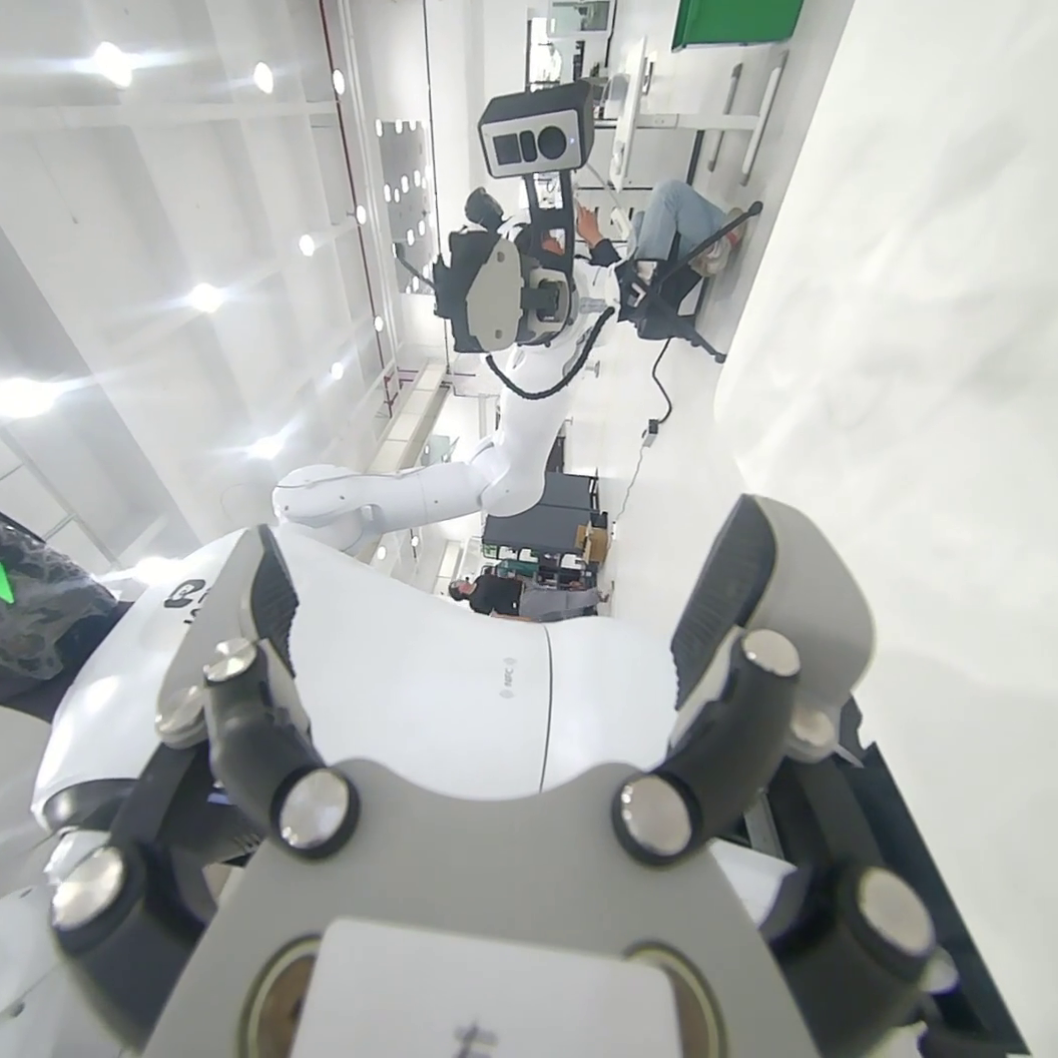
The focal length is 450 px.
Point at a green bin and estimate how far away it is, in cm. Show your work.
Position in the image: (715, 31)
Edge pixels: (675, 25), (796, 25)
Span in the image = 796 - 675 = 121 px
Actual span: about 48.6 cm
Distance from the camera = focal length * actual span / span in the image = 450 * 48.6 / 121 = 180.7 cm
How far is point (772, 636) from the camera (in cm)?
7.2
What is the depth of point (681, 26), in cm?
191.7
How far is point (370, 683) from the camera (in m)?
0.397
